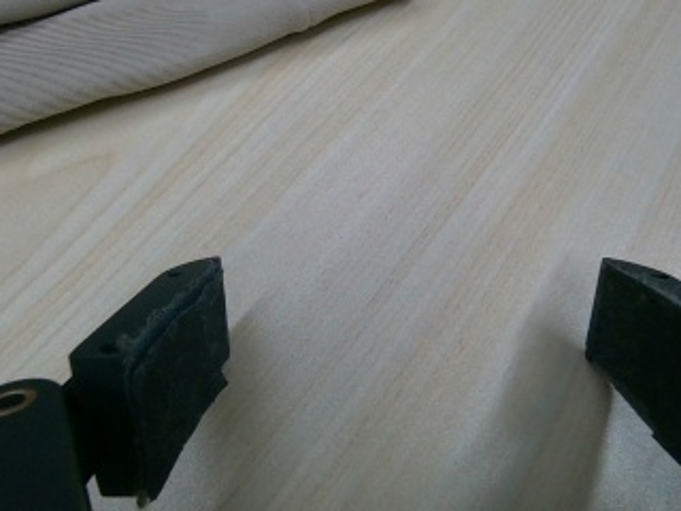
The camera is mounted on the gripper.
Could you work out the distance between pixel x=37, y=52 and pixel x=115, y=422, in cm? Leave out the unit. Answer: 12.0
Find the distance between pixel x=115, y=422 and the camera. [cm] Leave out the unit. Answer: 6.2
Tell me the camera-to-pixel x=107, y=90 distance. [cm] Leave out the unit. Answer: 13.6
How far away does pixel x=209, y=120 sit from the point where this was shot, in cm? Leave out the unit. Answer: 13.9
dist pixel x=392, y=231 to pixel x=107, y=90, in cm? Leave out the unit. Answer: 9.1
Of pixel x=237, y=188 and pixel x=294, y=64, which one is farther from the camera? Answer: pixel x=294, y=64
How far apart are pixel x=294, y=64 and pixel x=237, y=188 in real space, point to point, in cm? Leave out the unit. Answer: 4.9
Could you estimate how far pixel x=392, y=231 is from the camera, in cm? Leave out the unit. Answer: 11.9
